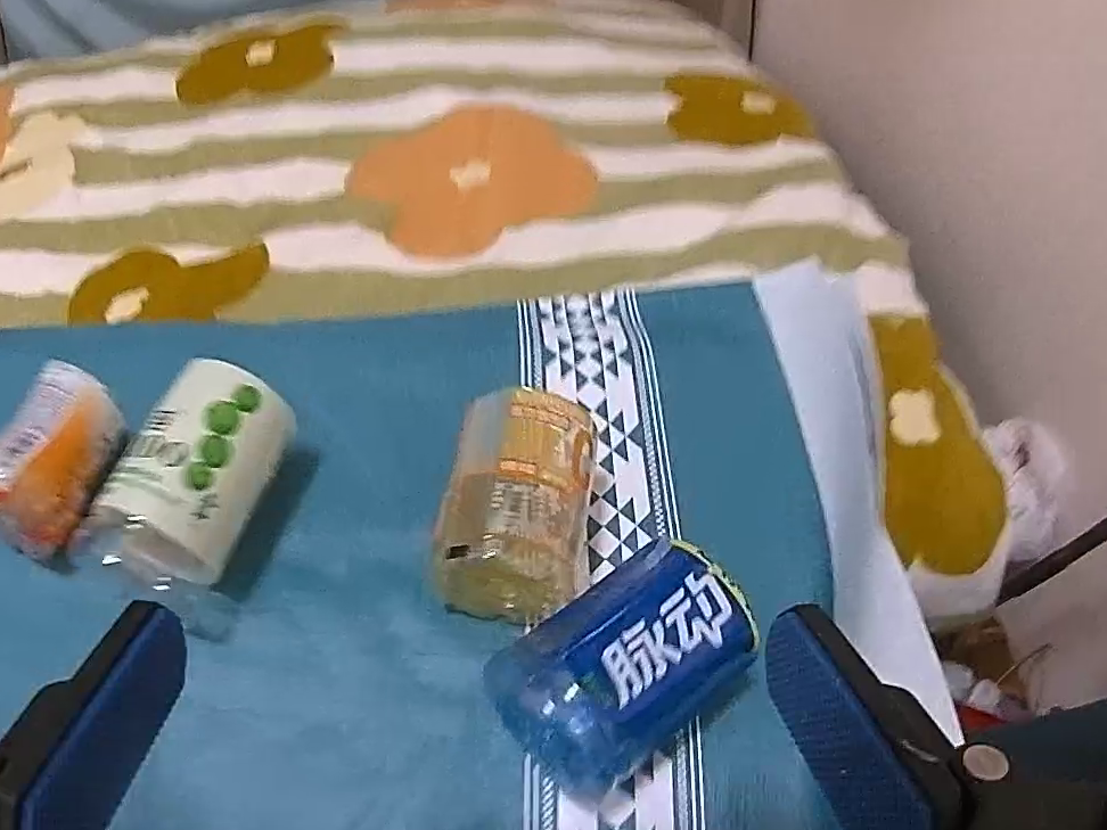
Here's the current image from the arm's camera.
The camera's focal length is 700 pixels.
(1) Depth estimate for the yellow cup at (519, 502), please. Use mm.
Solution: 256 millimeters from the camera.
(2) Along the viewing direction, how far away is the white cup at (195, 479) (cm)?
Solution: 26.5 centimeters.
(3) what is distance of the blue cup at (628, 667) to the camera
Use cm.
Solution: It's about 21.2 centimeters away.
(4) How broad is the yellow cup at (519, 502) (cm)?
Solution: Probably around 5.7 centimeters.
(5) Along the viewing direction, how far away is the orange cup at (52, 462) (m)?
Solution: 0.285 meters from the camera.
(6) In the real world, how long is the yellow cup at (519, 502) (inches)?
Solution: Around 3.8 inches long.
